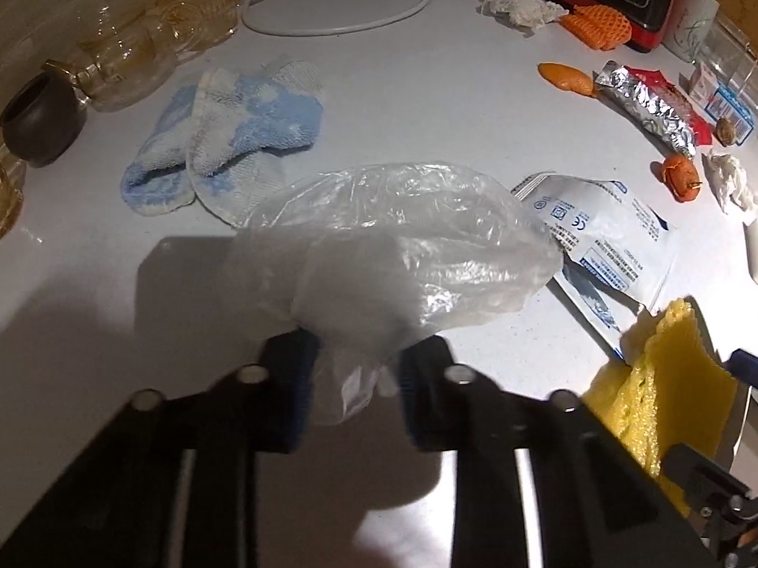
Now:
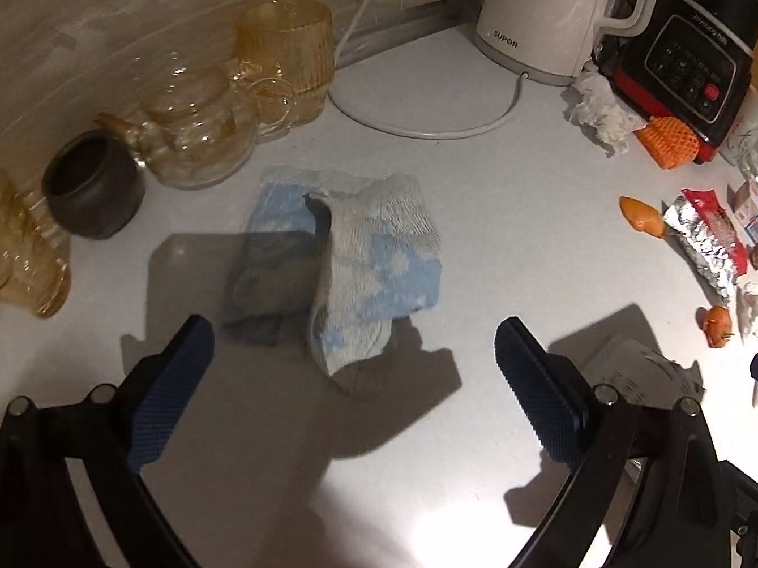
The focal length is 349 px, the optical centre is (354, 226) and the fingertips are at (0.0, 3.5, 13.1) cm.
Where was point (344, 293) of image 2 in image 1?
[215, 125]
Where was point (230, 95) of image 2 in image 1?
[148, 24]
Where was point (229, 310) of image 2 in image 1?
[131, 169]
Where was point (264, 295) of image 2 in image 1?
[157, 149]
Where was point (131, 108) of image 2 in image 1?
[73, 54]
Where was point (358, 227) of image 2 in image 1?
[226, 72]
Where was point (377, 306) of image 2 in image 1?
[248, 132]
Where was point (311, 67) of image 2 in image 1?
out of view
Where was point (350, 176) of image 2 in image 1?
[252, 68]
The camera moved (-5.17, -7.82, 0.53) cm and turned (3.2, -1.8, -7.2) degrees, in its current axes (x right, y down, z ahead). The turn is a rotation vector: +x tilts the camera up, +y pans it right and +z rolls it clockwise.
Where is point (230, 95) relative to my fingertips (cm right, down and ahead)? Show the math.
Match in image 1: (148, 24)
Lens distortion: too large to triangulate
Depth by eye ≈ 21.5 cm
Right of the camera ≈ -8.5 cm
Down from the camera ≈ -8.9 cm
From the fingertips = (right, down, depth) − fingertips = (-8.5, -8.9, 21.5) − (0.0, 3.5, 13.1) = (-8.5, -12.4, 8.4) cm
Between the fingers? no
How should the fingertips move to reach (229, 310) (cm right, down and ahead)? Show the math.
Match in image 1: (131, 169)
Lens distortion: too large to triangulate
Depth by eye ≈ 17.9 cm
Right of the camera ≈ -6.9 cm
Down from the camera ≈ 4.6 cm
From the fingertips = (right, down, depth) − fingertips = (-6.9, 4.6, 17.9) − (0.0, 3.5, 13.1) = (-6.9, 1.1, 4.8) cm
Between the fingers? no
